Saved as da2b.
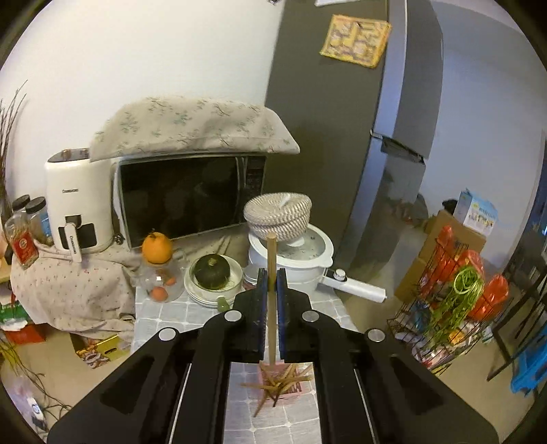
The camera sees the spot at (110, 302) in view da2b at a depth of fifty centimetres.
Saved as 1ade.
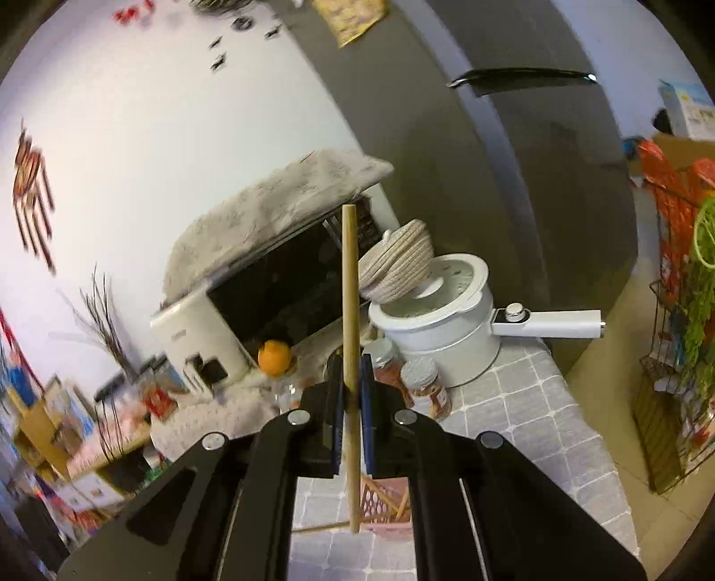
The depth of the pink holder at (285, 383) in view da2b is thirty-one centimetres.
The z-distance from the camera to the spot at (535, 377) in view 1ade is forty centimetres.
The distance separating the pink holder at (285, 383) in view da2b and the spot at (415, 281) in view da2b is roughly one hundred six centimetres.
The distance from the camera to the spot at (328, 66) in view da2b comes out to fifty-nine centimetres.
